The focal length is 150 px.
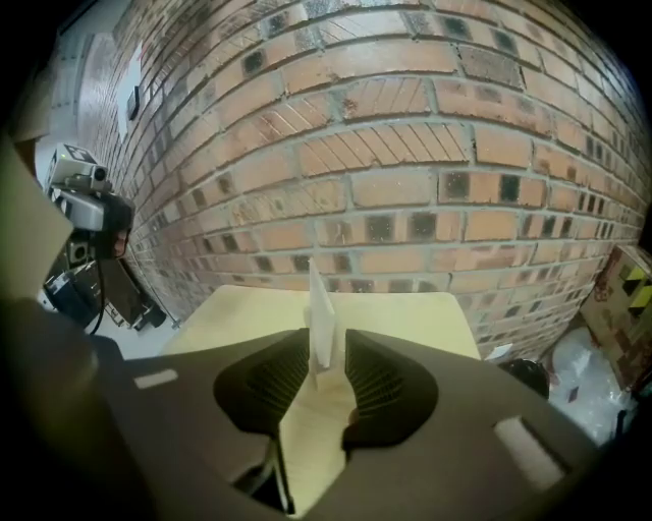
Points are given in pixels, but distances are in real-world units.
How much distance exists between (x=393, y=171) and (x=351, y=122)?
0.277ft

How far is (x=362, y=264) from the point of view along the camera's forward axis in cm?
27.3

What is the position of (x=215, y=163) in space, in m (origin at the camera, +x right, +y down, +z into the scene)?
(-0.211, -0.175, 0.229)

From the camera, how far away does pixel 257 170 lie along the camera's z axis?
0.734ft

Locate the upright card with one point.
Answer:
[320,304]

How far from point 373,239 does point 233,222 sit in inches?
11.02

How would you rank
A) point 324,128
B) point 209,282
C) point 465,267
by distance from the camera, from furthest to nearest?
point 209,282, point 465,267, point 324,128

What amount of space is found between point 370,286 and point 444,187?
0.213m

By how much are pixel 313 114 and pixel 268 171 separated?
10.9 cm

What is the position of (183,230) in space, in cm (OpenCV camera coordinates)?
(-42.4, -7.4, 35.9)

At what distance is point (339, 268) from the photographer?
11.41 inches

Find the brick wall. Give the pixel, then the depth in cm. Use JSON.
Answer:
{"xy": [408, 153], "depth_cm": 16.4}

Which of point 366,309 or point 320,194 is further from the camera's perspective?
point 366,309

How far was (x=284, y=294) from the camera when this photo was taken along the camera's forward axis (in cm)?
35.2

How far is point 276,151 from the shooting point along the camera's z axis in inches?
7.90

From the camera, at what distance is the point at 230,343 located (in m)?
0.248

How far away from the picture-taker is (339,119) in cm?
16.1

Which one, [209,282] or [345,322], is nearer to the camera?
[345,322]

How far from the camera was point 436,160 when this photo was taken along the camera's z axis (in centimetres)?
15.7
